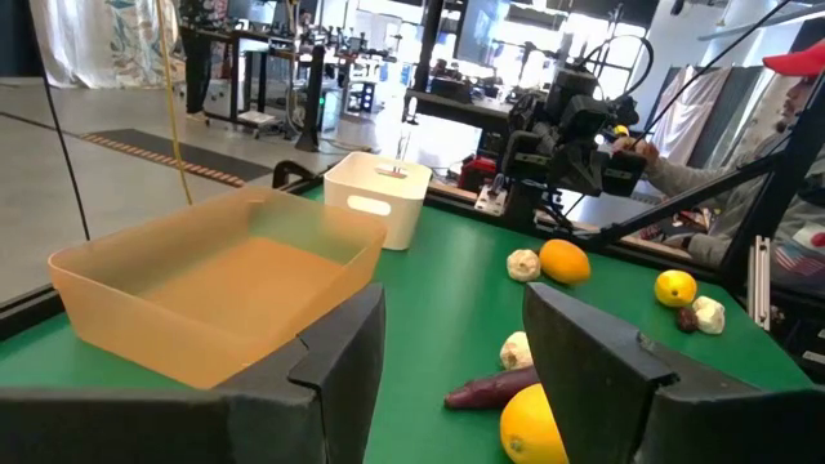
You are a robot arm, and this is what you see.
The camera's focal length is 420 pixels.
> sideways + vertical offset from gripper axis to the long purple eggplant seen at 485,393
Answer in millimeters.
Right: 45 millimeters / down: 175 millimeters
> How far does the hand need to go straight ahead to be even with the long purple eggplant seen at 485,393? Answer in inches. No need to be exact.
7 inches
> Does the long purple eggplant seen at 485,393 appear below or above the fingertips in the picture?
Below
